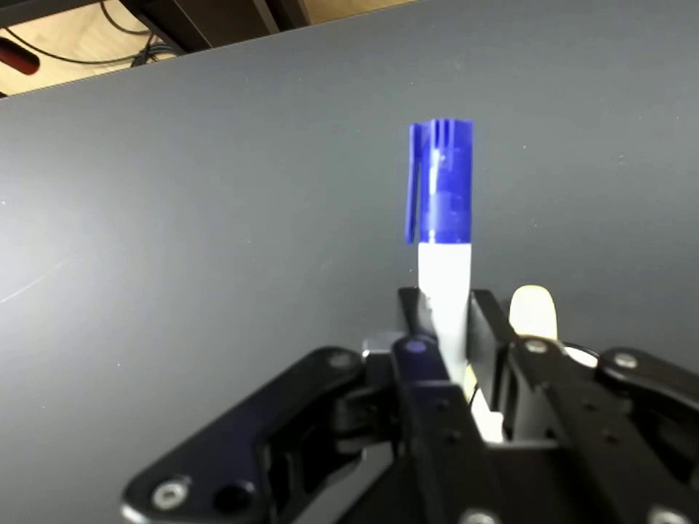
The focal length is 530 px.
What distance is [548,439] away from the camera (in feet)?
0.332

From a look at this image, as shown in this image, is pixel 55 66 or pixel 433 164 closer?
pixel 433 164

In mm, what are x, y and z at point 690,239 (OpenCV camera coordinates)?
(243, -16, 379)

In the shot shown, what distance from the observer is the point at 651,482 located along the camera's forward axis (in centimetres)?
7.6

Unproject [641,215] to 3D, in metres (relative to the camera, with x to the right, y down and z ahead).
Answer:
(0.210, -0.034, 0.383)

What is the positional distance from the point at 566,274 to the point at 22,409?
43.3 cm

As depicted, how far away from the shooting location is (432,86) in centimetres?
40.2

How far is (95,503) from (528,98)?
0.453 metres

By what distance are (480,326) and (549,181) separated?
0.909 feet

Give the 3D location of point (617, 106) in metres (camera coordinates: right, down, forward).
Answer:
(0.195, -0.113, 0.388)

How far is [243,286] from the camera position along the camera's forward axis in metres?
0.411

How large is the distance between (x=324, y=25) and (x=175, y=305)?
24.5cm

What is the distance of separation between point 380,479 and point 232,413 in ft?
0.104

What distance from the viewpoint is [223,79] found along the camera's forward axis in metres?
0.419

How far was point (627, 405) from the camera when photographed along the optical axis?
11.6 centimetres

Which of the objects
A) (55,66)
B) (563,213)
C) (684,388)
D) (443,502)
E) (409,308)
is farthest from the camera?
(55,66)

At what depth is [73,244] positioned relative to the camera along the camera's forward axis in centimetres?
42.7

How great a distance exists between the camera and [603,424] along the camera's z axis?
0.303ft

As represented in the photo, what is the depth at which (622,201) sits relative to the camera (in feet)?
1.263

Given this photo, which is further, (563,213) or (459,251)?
(563,213)

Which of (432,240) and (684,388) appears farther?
(432,240)

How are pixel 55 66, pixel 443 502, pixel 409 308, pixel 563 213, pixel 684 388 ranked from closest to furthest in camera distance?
1. pixel 443 502
2. pixel 684 388
3. pixel 409 308
4. pixel 563 213
5. pixel 55 66

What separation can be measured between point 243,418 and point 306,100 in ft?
1.141
